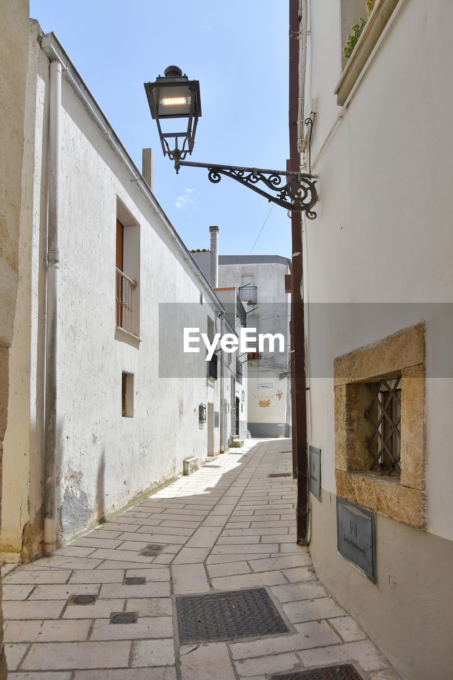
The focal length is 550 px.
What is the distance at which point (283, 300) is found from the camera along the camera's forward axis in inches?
1291

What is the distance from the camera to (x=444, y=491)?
2.39 meters

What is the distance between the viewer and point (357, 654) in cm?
297

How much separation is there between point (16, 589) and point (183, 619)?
1370mm

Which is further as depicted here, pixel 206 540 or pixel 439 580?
pixel 206 540

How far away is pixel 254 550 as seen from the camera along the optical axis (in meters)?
5.27

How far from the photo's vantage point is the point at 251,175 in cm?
452

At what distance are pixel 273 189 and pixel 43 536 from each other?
3757 mm

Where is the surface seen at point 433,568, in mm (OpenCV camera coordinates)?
(917, 1010, 2436)

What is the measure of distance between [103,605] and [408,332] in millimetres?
2798

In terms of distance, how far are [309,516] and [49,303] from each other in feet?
10.4

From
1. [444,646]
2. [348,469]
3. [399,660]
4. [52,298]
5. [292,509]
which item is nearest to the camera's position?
[444,646]

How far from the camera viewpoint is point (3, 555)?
4781mm

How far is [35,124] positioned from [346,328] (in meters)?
3.57

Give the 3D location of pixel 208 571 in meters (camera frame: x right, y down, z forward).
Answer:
(-0.15, 1.97, 4.67)

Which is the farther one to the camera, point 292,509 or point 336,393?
point 292,509

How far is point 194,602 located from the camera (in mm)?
3951

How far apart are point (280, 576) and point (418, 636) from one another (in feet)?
6.64

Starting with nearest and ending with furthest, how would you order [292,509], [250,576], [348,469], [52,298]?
1. [348,469]
2. [250,576]
3. [52,298]
4. [292,509]

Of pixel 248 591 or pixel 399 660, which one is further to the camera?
pixel 248 591

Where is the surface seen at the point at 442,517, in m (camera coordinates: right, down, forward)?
(0.94, 0.77, 2.39)

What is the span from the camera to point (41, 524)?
16.8 feet

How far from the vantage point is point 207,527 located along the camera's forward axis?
6414 mm
